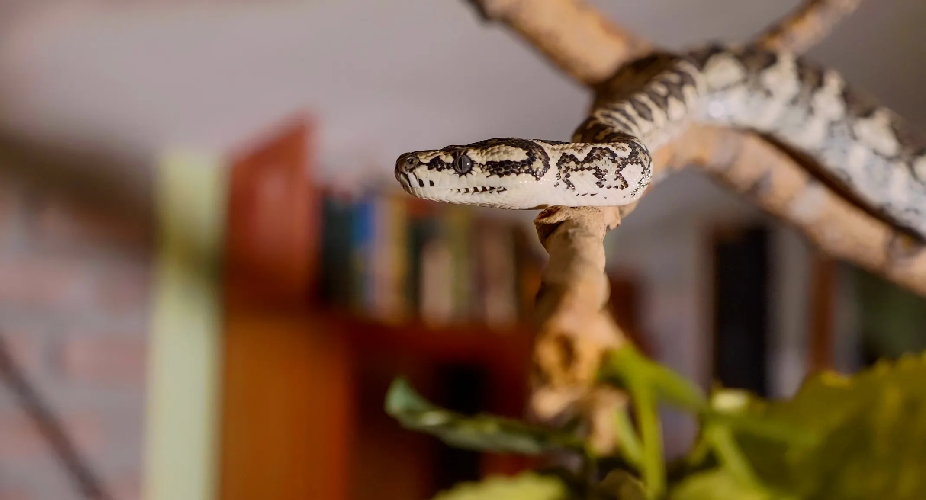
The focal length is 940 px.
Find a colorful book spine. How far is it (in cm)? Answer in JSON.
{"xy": [389, 259], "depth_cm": 147.1}
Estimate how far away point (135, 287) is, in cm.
136.3
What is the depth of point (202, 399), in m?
1.430
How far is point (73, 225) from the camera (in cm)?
131.9
